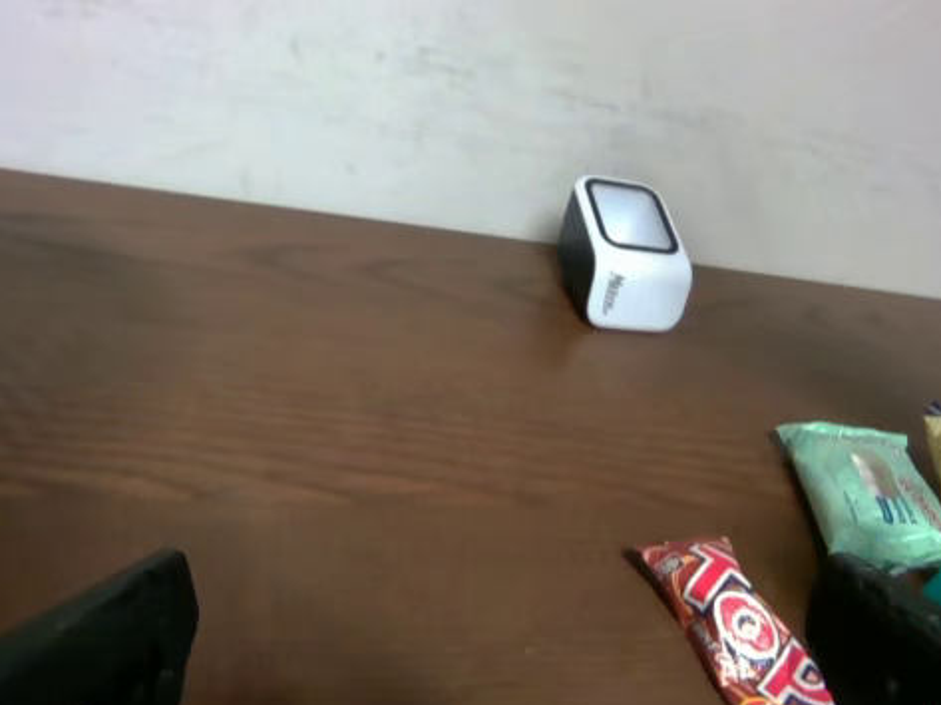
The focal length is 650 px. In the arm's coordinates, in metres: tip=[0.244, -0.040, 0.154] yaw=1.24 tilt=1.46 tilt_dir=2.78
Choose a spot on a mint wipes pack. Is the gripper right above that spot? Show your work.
Mint wipes pack: at (870, 488)
Where the gripper would land: below the image
Offset right in the image: about 0.246 m
Offset up in the image: about 0.204 m
Image right, in the arm's axes = (cos(yaw), sin(yaw)) = (cos(1.24), sin(1.24)) = (0.325, 0.946)
Image up, in the arm's axes = (-sin(yaw), cos(yaw)) = (-0.946, 0.325)
Move = offset right * image right + offset up * image up = 0.246 * (0.325, 0.946) + 0.204 * (-0.946, 0.325) = (-0.113, 0.299) m
Target = tip + move = (0.244, -0.040) + (-0.113, 0.299) = (0.131, 0.259) m
Length of the move = sqrt((-0.113)^2 + 0.299^2) = 0.320 m
Lined up (within 0.02 m)? 0.320 >= 0.02, so no
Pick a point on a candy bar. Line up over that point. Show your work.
Candy bar: at (745, 628)
Where the gripper would land: below the image
Offset right in the image: about 0.144 m
Offset up in the image: about 0.109 m
Image right, in the arm's axes = (cos(yaw), sin(yaw)) = (cos(1.24), sin(1.24)) = (0.325, 0.946)
Image up, in the arm's axes = (-sin(yaw), cos(yaw)) = (-0.946, 0.325)
Move = offset right * image right + offset up * image up = 0.144 * (0.325, 0.946) + 0.109 * (-0.946, 0.325) = (-0.056, 0.172) m
Target = tip + move = (0.244, -0.040) + (-0.056, 0.172) = (0.188, 0.132) m
Length of the move = sqrt((-0.056)^2 + 0.172^2) = 0.181 m
Lined up already (within 0.02 m)? 0.181 >= 0.02, so no
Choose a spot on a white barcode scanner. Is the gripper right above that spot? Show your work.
White barcode scanner: at (625, 253)
Where the gripper would land: below the image
Offset right in the image: about 0.124 m
Offset up in the image: about 0.403 m
Image right, in the arm's axes = (cos(yaw), sin(yaw)) = (cos(1.24), sin(1.24)) = (0.325, 0.946)
Image up, in the arm's axes = (-sin(yaw), cos(yaw)) = (-0.946, 0.325)
Move = offset right * image right + offset up * image up = 0.124 * (0.325, 0.946) + 0.403 * (-0.946, 0.325) = (-0.341, 0.248) m
Target = tip + move = (0.244, -0.040) + (-0.341, 0.248) = (-0.097, 0.208) m
Length of the move = sqrt((-0.341)^2 + 0.248^2) = 0.422 m
Lined up (within 0.02 m)? 0.422 >= 0.02, so no
